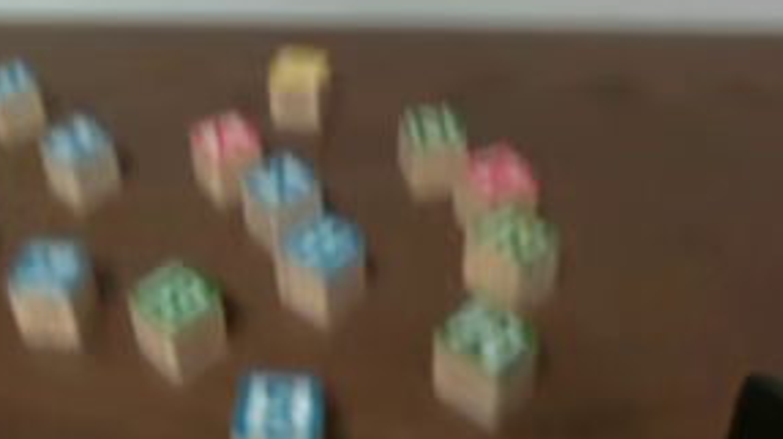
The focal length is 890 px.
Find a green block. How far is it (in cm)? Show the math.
Pixel: (484, 334)
Edges: (454, 315), (524, 357)
Size in pixels = √((524 − 454)² + (357 − 315)²) = 82 px
Actual size ≈ 3.2 cm
Depth = focal length × actual size / size in pixels = 890 × 3.2 / 82 = 34.7 cm
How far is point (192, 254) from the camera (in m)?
0.444
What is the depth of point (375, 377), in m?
0.373
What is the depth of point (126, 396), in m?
0.376
